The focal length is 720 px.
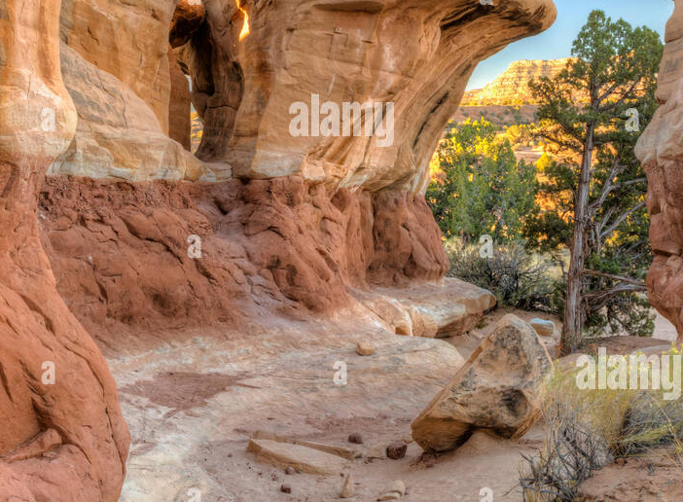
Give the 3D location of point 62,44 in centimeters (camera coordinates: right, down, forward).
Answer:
(-399, -296, 1005)

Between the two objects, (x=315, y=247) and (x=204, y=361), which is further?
(x=315, y=247)

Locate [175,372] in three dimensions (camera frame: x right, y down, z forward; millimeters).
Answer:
(-2137, 1531, 9536)

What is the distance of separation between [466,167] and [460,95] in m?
4.35

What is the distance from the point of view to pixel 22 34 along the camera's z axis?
4542mm

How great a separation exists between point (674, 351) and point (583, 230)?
398 inches

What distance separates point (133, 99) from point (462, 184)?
13.0 m

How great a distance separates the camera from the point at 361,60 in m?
13.6

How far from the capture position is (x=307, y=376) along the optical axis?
33.3ft

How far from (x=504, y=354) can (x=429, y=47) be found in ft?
31.2

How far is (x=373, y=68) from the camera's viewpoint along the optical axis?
13.8 meters

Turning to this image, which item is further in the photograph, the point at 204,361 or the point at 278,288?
the point at 278,288

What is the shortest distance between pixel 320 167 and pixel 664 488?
1029cm

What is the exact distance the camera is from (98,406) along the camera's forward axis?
4669 mm

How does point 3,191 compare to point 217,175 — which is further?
point 217,175

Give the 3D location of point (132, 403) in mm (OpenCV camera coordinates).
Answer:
(-2258, 1621, 8052)

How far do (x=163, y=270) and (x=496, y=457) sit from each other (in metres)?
5.85

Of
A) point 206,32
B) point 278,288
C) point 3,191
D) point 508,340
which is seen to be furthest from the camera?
point 206,32

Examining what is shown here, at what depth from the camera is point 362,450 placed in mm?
7622

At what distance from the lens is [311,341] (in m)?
11.5

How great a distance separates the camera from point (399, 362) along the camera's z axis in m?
11.2

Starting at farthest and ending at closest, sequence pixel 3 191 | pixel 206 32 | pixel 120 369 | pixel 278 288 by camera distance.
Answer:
pixel 206 32, pixel 278 288, pixel 120 369, pixel 3 191

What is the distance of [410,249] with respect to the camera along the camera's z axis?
1735 centimetres
